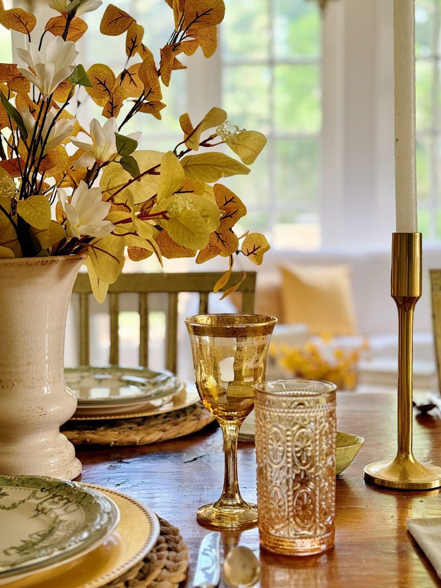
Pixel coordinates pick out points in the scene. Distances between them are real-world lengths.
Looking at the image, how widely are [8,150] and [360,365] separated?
3.07 meters

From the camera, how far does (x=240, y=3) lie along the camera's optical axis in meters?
4.64

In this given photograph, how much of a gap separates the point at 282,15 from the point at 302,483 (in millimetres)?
4510

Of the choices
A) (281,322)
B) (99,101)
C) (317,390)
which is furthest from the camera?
(281,322)

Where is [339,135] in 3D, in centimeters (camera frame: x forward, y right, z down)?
(475, 78, -105)

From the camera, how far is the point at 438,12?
457 cm

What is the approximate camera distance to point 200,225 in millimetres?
659

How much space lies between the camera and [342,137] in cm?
471

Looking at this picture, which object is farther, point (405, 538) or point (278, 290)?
point (278, 290)

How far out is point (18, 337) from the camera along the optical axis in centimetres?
75

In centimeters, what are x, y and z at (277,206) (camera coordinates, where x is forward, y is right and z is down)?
(481, 38, -58)

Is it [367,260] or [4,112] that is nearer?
[4,112]

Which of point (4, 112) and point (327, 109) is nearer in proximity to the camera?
point (4, 112)

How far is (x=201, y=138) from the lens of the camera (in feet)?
14.2

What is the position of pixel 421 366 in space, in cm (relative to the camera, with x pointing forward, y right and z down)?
(363, 101, 37)

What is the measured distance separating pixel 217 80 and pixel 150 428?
402 centimetres

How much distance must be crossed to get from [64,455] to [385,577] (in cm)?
38

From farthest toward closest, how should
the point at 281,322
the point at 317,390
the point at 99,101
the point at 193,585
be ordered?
the point at 281,322 > the point at 99,101 > the point at 317,390 > the point at 193,585

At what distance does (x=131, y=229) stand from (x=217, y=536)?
31cm

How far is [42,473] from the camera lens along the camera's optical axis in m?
0.77

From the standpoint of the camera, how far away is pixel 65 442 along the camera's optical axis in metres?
0.81

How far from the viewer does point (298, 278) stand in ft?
13.1

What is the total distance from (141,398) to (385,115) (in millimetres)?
4077
